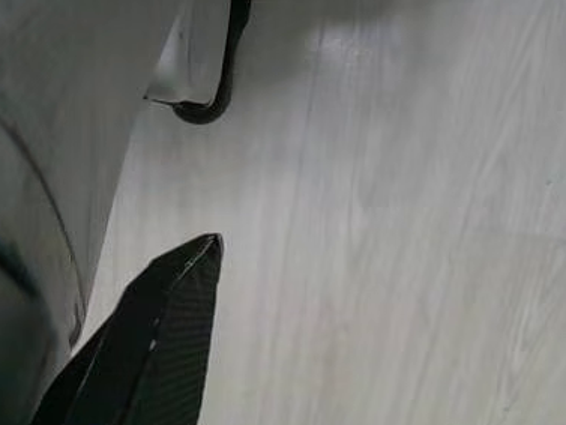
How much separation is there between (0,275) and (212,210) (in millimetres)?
502

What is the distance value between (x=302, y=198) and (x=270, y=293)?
112mm

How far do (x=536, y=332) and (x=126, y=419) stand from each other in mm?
625

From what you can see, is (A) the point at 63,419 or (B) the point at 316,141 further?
(B) the point at 316,141

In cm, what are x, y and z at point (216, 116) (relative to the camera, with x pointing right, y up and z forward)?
(-5.8, 8.7, 54.8)

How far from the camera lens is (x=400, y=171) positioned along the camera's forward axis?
552mm

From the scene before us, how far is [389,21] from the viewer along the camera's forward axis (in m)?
0.494

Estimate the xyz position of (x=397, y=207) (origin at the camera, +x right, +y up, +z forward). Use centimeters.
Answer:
(10.9, 0.5, 56.9)

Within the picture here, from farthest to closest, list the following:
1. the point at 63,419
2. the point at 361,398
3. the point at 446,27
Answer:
the point at 361,398 → the point at 446,27 → the point at 63,419

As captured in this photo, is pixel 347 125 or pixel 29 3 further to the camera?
pixel 347 125

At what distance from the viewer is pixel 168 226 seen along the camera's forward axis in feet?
1.967

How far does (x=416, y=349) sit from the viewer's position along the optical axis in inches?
25.31

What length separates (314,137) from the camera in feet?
1.792

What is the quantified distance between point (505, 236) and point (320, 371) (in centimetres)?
24.9

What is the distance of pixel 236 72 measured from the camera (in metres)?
0.529

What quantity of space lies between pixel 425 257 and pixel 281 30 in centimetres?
25.8

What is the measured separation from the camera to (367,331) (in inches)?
25.12

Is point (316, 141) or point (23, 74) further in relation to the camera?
point (316, 141)

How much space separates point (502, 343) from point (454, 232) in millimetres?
150

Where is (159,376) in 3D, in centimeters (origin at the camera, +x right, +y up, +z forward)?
(-1.5, -2.0, 8.0)

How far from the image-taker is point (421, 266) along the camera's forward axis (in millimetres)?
595

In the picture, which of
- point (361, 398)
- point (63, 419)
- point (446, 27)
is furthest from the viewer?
point (361, 398)

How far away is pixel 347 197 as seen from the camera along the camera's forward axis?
0.568 meters
